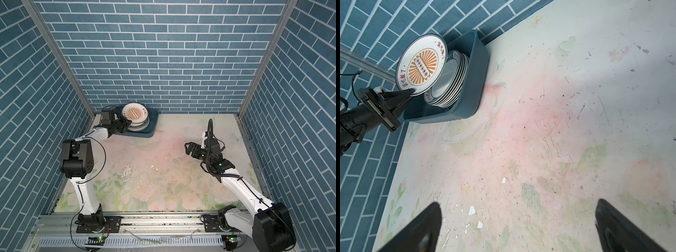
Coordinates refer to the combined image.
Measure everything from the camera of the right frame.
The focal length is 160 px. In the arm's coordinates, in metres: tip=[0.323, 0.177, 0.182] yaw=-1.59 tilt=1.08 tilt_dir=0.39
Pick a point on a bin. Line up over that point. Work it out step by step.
Bin: pixel (477, 88)
Where the gripper would land: (587, 206)
Offset right in the picture: about -0.218 m
Offset up in the picture: about 0.264 m
Picture right, in the arm's axes = (cos(yaw), sin(yaw)) = (cos(-1.59), sin(-1.59)) = (-0.019, -1.000)
Picture up, in the arm's axes = (-sin(yaw), cos(yaw)) = (1.000, -0.019)
Move = offset right * picture right + offset up * picture up = -0.218 * (-0.019, -1.000) + 0.264 * (1.000, -0.019) = (0.268, 0.213) m
Target = tip + move = (0.323, 0.177) + (0.268, 0.213) = (0.591, 0.390) m
Length of the move = sqrt(0.268^2 + 0.213^2) = 0.342 m
Lined up to begin with (within 0.02 m)? 0.342 >= 0.02, so no
